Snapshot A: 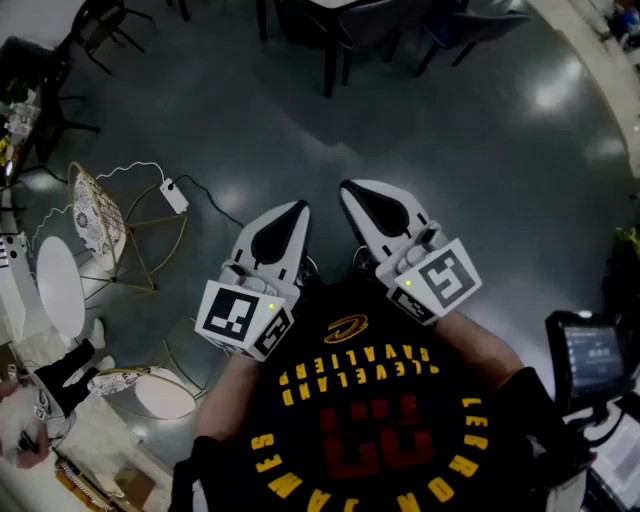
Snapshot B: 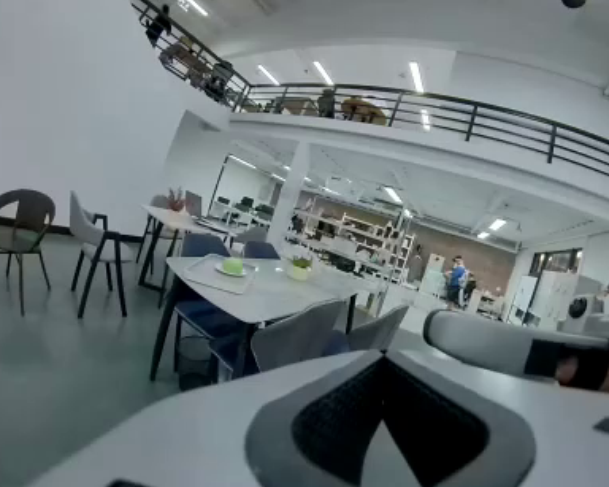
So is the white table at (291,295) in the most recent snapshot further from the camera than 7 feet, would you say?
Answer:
No
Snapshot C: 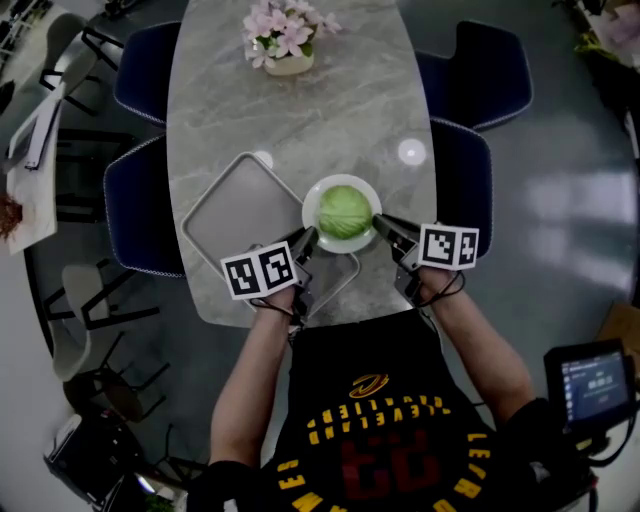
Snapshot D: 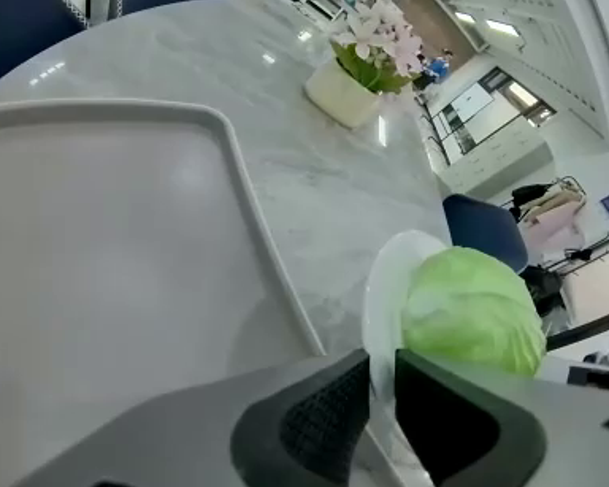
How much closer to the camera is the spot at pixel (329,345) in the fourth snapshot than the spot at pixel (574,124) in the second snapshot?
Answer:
5.6 feet
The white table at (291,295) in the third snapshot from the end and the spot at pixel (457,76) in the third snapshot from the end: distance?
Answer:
~15.0 feet
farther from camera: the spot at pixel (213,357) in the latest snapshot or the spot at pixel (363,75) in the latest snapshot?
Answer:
The spot at pixel (363,75) in the latest snapshot
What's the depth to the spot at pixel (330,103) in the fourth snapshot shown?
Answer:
~1.2 feet
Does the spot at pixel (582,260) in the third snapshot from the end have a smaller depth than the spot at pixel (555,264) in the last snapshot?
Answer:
No
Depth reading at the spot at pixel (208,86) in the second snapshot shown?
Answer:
~16.7 feet
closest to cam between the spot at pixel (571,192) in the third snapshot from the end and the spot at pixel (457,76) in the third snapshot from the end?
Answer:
The spot at pixel (571,192) in the third snapshot from the end
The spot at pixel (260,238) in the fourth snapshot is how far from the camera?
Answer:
~0.6 feet
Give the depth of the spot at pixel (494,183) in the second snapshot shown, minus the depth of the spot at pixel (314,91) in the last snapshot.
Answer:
6.9 feet
